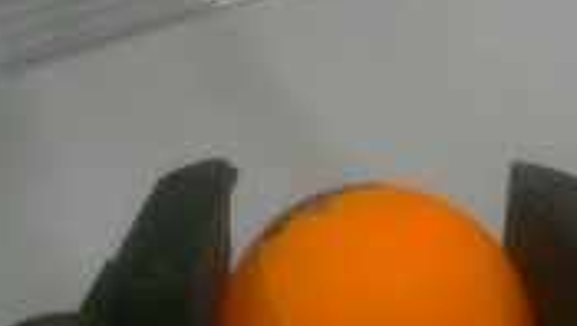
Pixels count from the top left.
### am i right that the point at (361, 103) is further from camera than the point at (143, 294)
True or false?
True

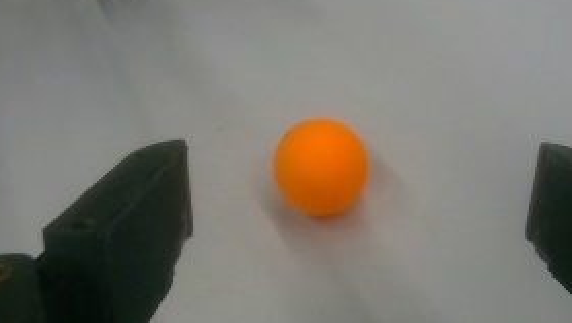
### am i right that the point at (27, 25) is further from camera than the point at (363, 208)
True or false?
True

